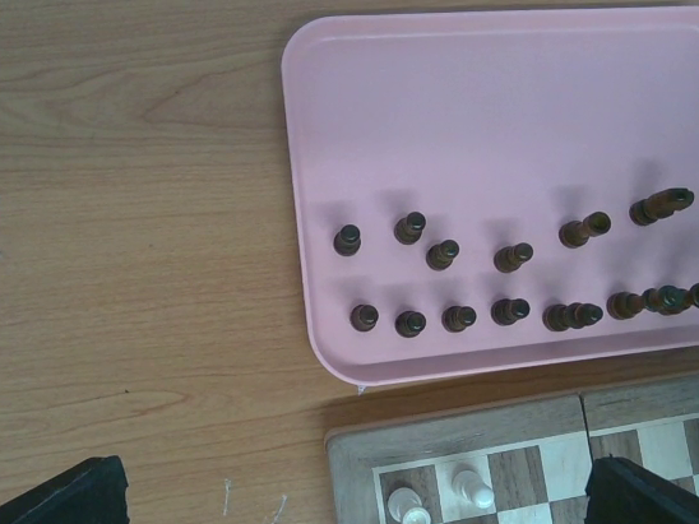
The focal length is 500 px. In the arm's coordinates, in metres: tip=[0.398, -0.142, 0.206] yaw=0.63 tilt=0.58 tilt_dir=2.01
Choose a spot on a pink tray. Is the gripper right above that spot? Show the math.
Pink tray: pixel (509, 124)
Where the gripper would land: (317, 414)
Offset right in the picture ≈ 0.120 m
Offset up in the picture ≈ 0.178 m
Picture right, in the arm's axes = (cos(yaw), sin(yaw)) = (cos(0.63), sin(0.63)) = (0.808, 0.589)
Picture up, in the arm's axes = (-sin(yaw), cos(yaw)) = (-0.589, 0.808)
Move = offset right × picture right + offset up × picture up = 0.120 × (0.808, 0.589) + 0.178 × (-0.589, 0.808) = (-0.008, 0.215) m
Target = tip + move = (0.398, -0.142) + (-0.008, 0.215) = (0.390, 0.073) m
Length of the move = √((-0.008)² + 0.215²) = 0.215 m
Lined up (within 0.02 m)? 0.215 ≥ 0.02, so no
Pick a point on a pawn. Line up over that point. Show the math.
Pawn: pixel (575, 232)
Where the gripper would land: (317, 414)
Offset right in the picture ≈ 0.153 m
Offset up in the picture ≈ 0.105 m
Picture right, in the arm's axes = (cos(yaw), sin(yaw)) = (cos(0.63), sin(0.63)) = (0.808, 0.589)
Picture up, in the arm's axes = (-sin(yaw), cos(yaw)) = (-0.589, 0.808)
Move = offset right × picture right + offset up × picture up = 0.153 × (0.808, 0.589) + 0.105 × (-0.589, 0.808) = (0.062, 0.175) m
Target = tip + move = (0.398, -0.142) + (0.062, 0.175) = (0.460, 0.033) m
Length of the move = √(0.062² + 0.175²) = 0.186 m
Lined up to begin with (within 0.02 m)? 0.186 ≥ 0.02, so no
